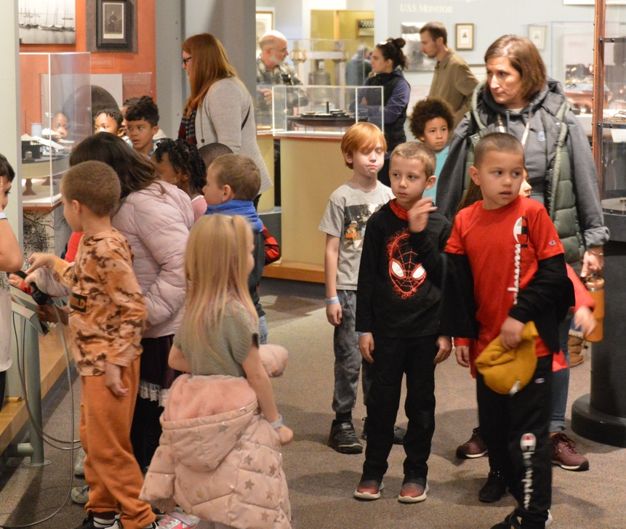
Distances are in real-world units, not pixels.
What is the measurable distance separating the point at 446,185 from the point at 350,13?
1001 centimetres

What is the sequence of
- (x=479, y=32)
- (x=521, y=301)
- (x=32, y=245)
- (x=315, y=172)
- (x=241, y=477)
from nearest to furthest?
(x=241, y=477) → (x=521, y=301) → (x=32, y=245) → (x=315, y=172) → (x=479, y=32)

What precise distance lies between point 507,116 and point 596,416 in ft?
4.79

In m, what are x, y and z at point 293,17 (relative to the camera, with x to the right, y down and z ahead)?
(-0.26, -3.32, 13.25)

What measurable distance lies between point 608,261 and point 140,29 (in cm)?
535

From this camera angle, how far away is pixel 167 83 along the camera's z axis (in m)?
8.36

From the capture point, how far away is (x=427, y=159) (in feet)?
11.4

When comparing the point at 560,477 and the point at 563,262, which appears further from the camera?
the point at 560,477

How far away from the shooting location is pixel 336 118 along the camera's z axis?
7.55m

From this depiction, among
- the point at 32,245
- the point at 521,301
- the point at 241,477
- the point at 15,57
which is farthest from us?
the point at 32,245

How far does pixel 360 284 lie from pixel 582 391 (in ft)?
6.58

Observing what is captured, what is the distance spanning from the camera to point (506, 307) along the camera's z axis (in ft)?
10.2

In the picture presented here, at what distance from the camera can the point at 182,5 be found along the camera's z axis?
8.20 m

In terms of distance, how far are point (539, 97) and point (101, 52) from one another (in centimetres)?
541

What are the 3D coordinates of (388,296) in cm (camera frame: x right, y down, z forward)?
(27, 11, 355)

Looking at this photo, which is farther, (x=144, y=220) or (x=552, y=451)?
(x=552, y=451)

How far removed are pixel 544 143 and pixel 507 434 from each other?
3.90ft

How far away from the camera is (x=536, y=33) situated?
1091 cm

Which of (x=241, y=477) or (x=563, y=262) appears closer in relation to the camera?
(x=241, y=477)

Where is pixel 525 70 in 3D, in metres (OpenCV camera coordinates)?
(0.79, -0.72, 3.67)

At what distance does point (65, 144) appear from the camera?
5651mm

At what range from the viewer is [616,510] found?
3.58 m

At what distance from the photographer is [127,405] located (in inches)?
123
